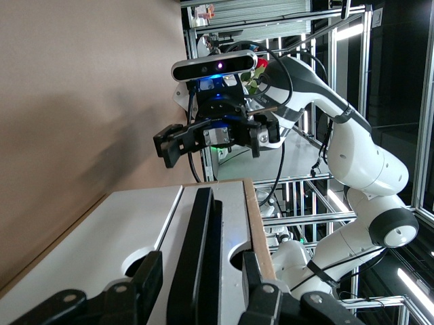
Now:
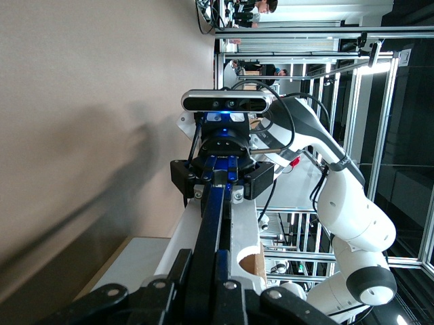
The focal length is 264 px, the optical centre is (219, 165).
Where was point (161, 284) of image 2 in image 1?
on the gripper
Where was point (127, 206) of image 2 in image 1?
[104, 158]
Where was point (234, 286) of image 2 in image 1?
on the gripper
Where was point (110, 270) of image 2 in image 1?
[90, 217]
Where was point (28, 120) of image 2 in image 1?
out of view
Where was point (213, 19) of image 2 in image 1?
out of view
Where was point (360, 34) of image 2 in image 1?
out of view
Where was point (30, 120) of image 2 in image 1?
out of view
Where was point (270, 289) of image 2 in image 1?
on the gripper
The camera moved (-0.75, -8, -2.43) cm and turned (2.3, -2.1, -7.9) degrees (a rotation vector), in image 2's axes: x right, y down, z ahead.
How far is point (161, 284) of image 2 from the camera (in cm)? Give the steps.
In image 1: it moves with the camera, so can't triangulate
Depth by eye ≈ 11.7 cm
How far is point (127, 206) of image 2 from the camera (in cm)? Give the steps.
In image 1: (104, 158)
Lens distortion: small
Without the rotation = (104, 158) rotated by (-2.3, 2.1, 7.9) degrees = (117, 154)
Shift in y = 154 − 206 = -52 px
Pixels from centre = 154 − 165 = -11 px
Depth = (focal length × move down − pixels from centre × move ahead) / shift = (264 × (-8) − (-11) × (-2.43)) / (-52) = (-2112 − 26.73) / (-52) = -2138.73 / (-52) = 41.1 cm
